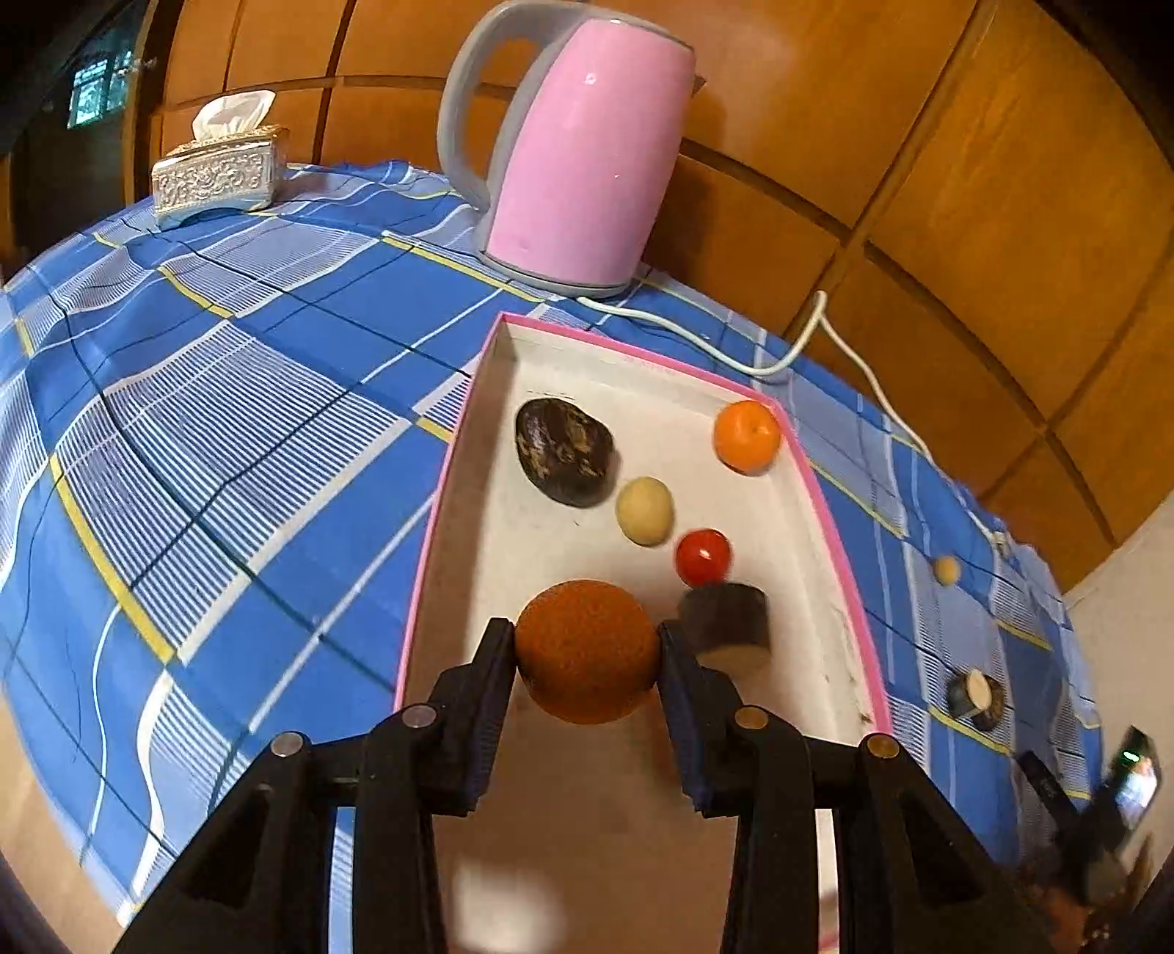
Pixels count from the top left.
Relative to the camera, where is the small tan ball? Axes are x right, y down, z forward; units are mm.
(309, 49, 288)

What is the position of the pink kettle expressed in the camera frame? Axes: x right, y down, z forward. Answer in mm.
(-2, -247, 240)

